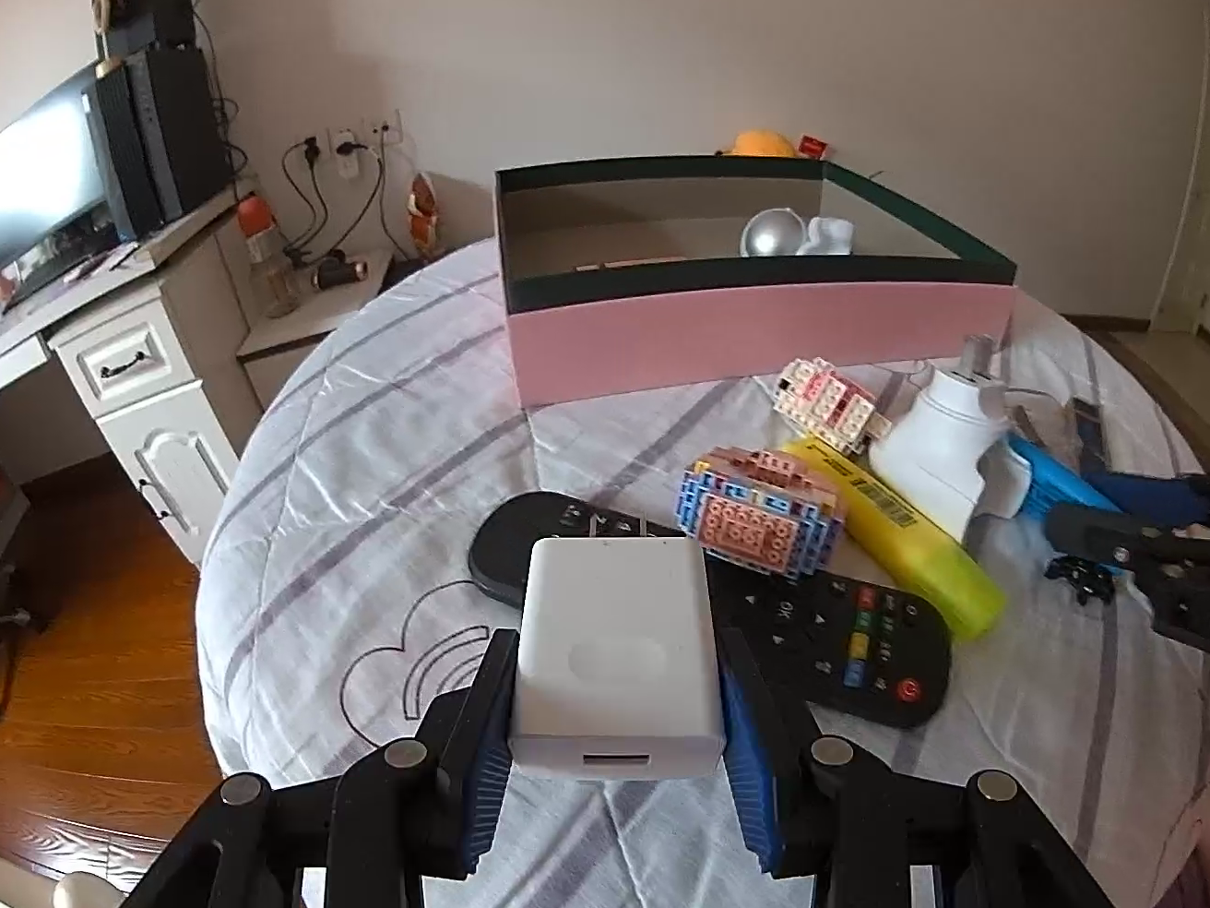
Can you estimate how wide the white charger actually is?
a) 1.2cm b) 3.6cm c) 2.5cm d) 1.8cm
b

